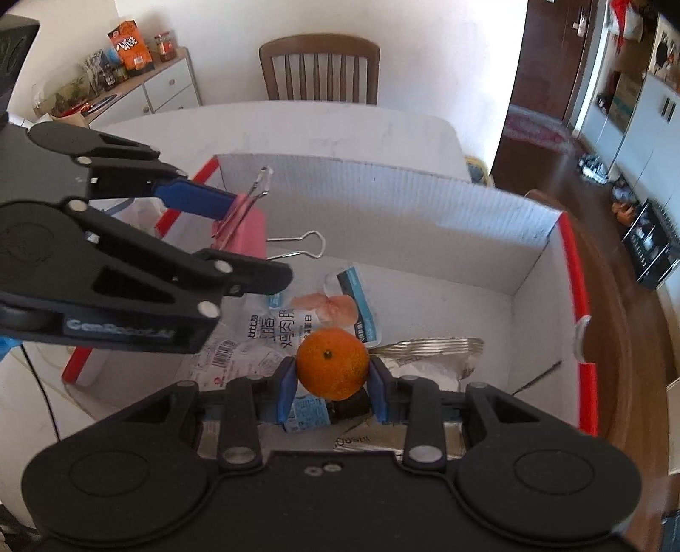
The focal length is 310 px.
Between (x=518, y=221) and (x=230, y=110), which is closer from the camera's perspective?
(x=518, y=221)

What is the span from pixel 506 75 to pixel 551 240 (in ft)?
3.516

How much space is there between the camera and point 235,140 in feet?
1.481

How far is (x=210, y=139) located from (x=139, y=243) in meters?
0.467

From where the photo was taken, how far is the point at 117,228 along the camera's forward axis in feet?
0.290

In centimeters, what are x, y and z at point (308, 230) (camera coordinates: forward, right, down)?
(28.1, -2.2, -5.4)

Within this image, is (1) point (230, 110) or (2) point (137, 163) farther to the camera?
(1) point (230, 110)

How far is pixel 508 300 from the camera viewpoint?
0.262 metres

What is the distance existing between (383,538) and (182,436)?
0.166 feet

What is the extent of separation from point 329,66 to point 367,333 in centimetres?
109.3

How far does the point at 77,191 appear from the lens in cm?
8.6

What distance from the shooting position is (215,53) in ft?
3.151

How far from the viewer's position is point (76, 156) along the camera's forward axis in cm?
9.9

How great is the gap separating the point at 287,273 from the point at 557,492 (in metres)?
0.141

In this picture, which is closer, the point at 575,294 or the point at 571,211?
the point at 575,294

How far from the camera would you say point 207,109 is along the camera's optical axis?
548 mm

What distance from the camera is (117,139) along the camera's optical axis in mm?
129

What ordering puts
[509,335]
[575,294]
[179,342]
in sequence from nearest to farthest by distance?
[179,342] < [575,294] < [509,335]

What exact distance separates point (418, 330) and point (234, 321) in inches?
6.14

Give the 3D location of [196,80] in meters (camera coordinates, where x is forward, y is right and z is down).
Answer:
(1.078, -0.601, -0.924)

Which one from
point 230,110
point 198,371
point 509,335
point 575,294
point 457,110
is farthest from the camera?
point 457,110

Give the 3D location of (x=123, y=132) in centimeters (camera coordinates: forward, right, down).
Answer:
(56.2, -50.0, -37.5)

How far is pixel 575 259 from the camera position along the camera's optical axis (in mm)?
155
